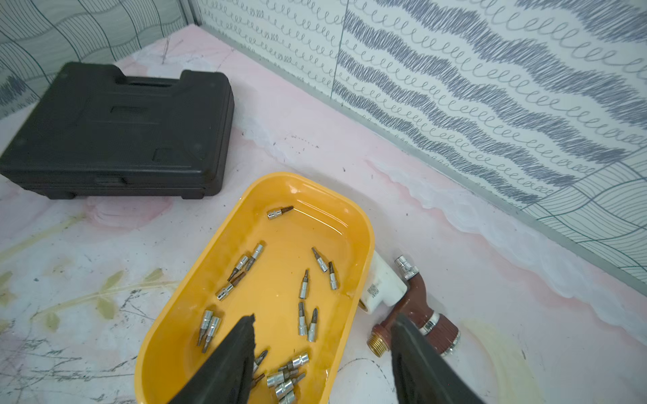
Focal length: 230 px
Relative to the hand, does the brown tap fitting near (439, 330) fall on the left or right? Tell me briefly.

Right, I think.

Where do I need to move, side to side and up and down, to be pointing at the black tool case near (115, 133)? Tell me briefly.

10.2 inches to the left and 1.1 inches up, roughly.

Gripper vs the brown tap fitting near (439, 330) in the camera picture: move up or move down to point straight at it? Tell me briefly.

It has to go down to point at the brown tap fitting near (439, 330).

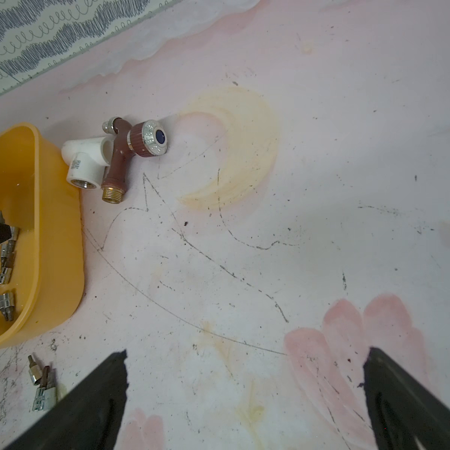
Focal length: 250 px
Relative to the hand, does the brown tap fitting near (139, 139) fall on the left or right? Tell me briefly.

Left, I think.

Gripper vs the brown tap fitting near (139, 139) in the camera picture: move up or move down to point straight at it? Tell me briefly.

It has to go up to point at the brown tap fitting near (139, 139).

